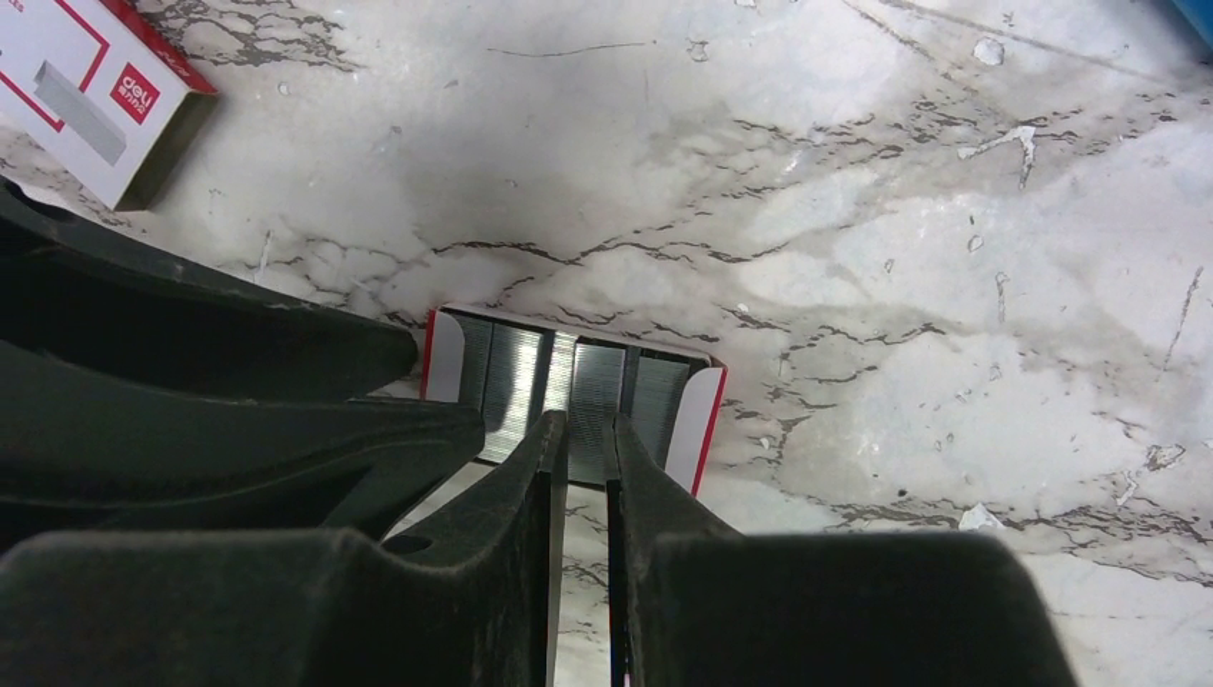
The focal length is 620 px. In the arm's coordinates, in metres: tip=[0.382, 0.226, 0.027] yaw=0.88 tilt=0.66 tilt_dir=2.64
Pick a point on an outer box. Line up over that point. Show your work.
Outer box: pixel (107, 96)
Going straight down, the gripper lands at: (596, 409)
Error right in the image ~ -0.113 m
Error up in the image ~ 0.078 m
Image right, in the arm's axes = (cos(yaw), sin(yaw)) = (cos(0.88), sin(0.88)) = (0.637, 0.771)
Image up, in the arm's axes = (-sin(yaw), cos(yaw)) = (-0.771, 0.637)
Move = error right * image right + error up * image up = -0.113 * (0.637, 0.771) + 0.078 * (-0.771, 0.637) = (-0.132, -0.037) m
Goal = tip + move = (0.382, 0.226) + (-0.132, -0.037) = (0.250, 0.189) m
Distance to move = sqrt((-0.132)**2 + (-0.037)**2) = 0.137 m
Lined up to begin with (within 0.02 m)? 0.137 >= 0.02, so no
